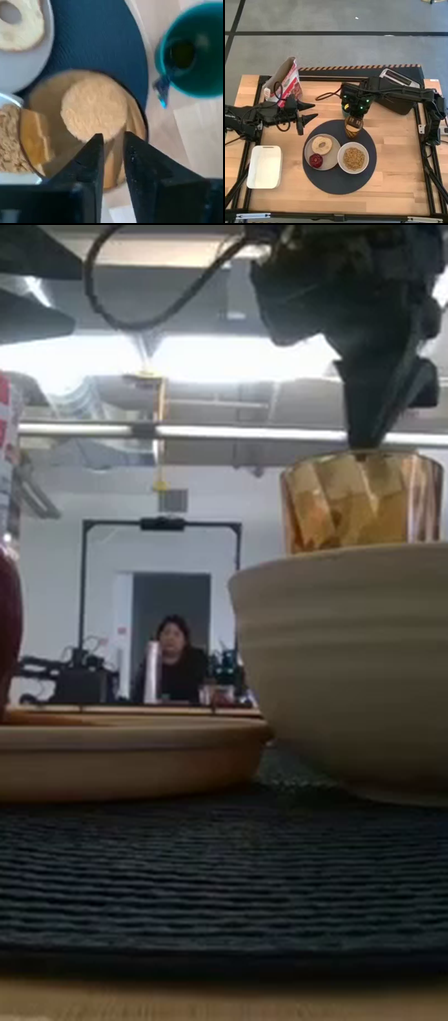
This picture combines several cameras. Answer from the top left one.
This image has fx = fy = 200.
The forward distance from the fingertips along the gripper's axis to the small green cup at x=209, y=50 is 14.4 cm.
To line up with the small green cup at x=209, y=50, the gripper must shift right.
